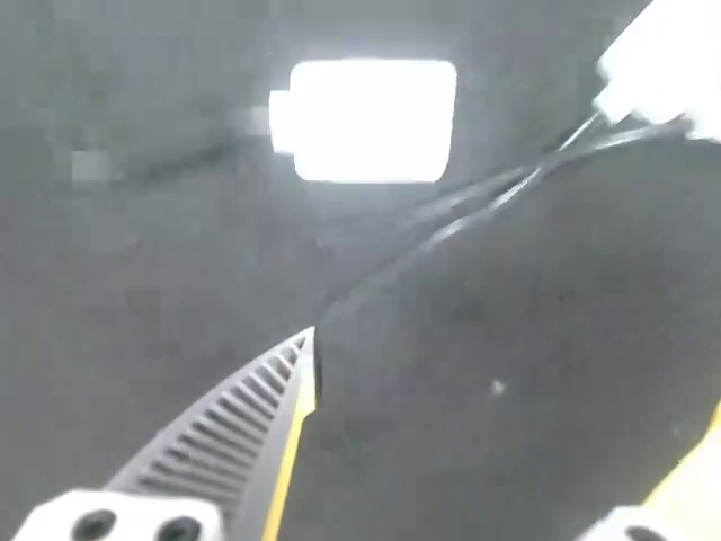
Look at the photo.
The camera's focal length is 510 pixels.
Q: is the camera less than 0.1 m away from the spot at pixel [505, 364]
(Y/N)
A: N
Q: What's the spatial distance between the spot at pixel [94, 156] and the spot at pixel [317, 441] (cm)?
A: 15.0 cm
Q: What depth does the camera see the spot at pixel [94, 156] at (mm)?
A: 184 mm
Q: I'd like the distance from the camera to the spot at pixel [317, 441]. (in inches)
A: 9.2 in
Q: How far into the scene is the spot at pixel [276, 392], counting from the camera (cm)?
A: 10.8 cm
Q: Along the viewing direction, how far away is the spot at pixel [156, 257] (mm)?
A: 200 mm
